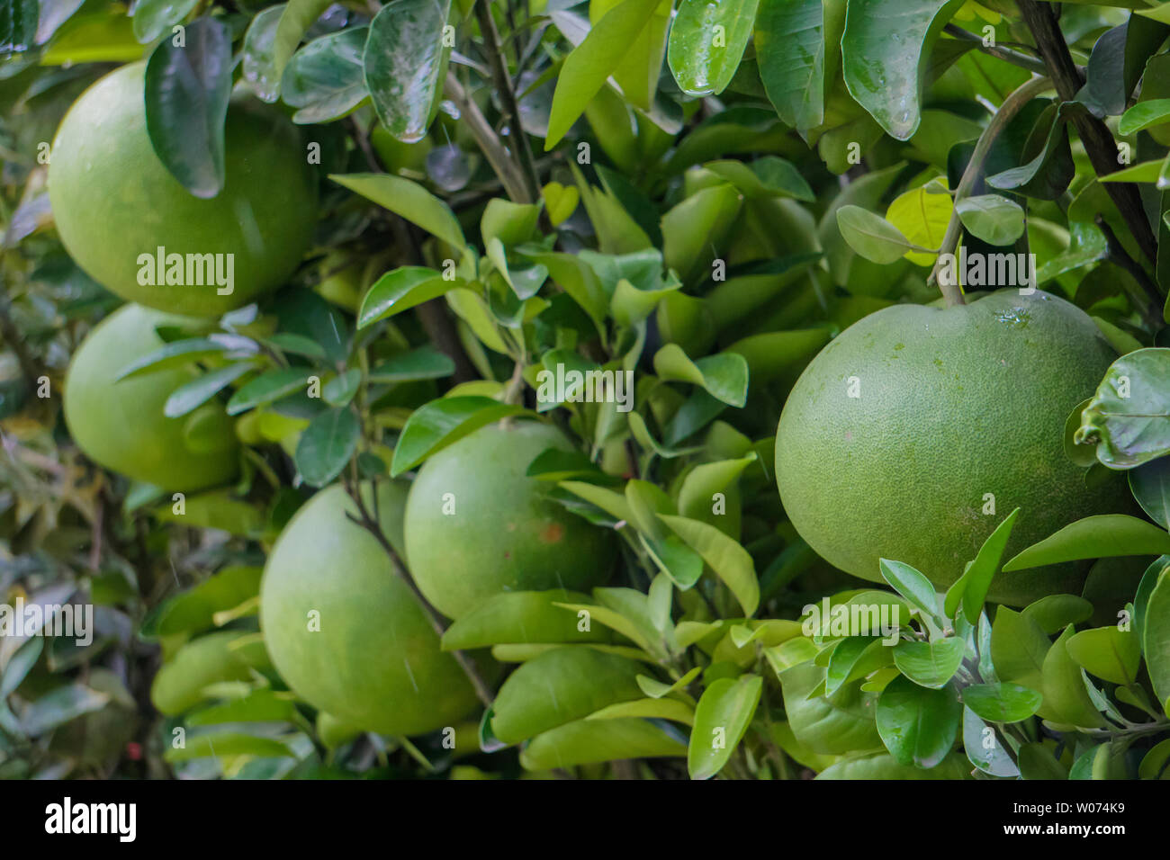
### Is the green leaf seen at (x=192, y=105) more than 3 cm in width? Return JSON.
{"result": true}

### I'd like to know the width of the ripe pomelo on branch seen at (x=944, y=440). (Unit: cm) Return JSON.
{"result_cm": 15.1}

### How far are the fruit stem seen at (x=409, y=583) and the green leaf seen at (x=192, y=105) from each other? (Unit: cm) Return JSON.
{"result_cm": 29.3}

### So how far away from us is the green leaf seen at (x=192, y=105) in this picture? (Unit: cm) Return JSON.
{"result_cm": 87.9}

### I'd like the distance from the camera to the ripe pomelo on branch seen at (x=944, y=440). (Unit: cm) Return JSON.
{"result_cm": 66.4}

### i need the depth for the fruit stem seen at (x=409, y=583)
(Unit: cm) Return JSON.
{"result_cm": 92.4}

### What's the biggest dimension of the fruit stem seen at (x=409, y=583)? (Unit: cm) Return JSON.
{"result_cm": 15.8}

